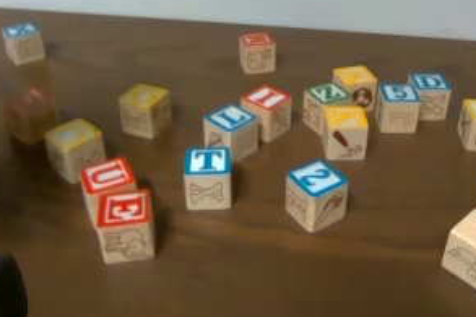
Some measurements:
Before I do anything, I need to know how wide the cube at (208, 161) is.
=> 3.0 centimeters
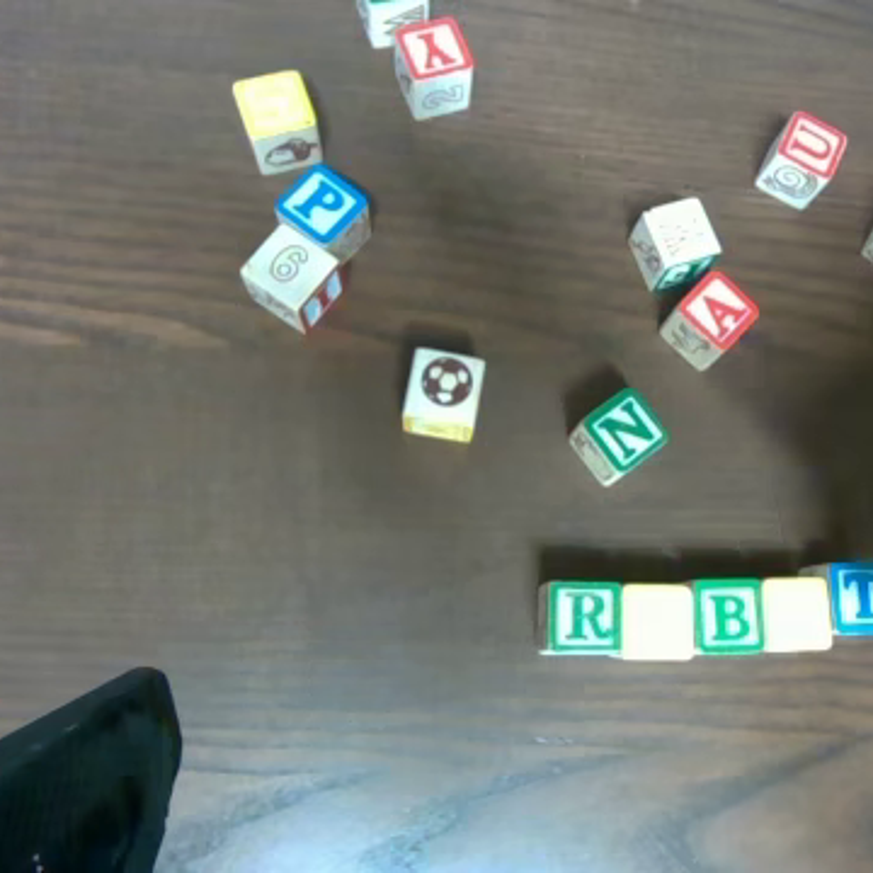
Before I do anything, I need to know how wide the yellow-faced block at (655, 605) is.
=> 2.9 centimeters
